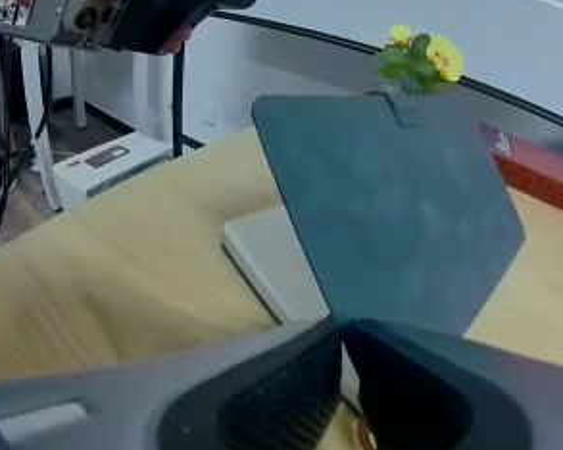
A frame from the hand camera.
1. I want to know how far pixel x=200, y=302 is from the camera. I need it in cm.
16.7 centimeters
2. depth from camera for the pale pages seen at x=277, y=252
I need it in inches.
7.1 inches
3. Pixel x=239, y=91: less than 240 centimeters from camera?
yes
